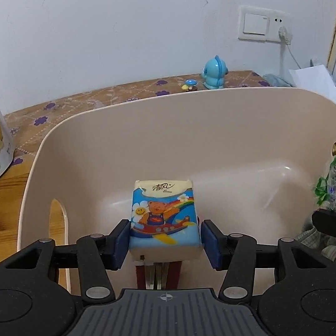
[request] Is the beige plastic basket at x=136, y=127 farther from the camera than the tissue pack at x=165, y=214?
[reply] Yes.
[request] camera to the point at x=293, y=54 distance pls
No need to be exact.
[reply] Roughly 55 centimeters.
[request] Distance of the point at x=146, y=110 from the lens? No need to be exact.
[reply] Roughly 20 centimeters.
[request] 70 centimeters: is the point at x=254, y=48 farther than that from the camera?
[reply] No.
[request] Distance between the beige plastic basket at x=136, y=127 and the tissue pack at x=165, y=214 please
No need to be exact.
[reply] Roughly 10 centimeters.
